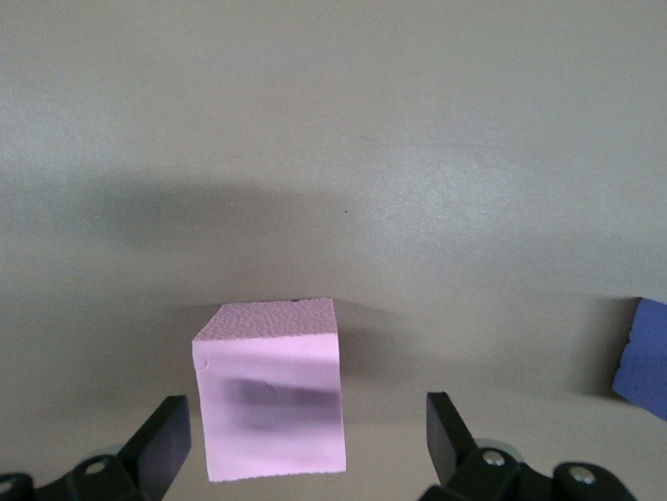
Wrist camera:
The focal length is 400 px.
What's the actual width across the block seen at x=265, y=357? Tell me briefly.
The block seen at x=265, y=357 measures 2.2 inches across.

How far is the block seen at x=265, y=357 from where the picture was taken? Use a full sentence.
Relative to the camera, the block seen at x=265, y=357 sits at a depth of 6.1 inches.

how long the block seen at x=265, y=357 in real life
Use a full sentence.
Based on the photo, the length of the block seen at x=265, y=357 is estimated at 3.2 inches.

